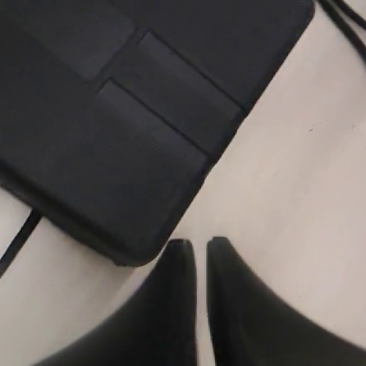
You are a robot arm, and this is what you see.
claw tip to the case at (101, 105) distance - 12.6 cm
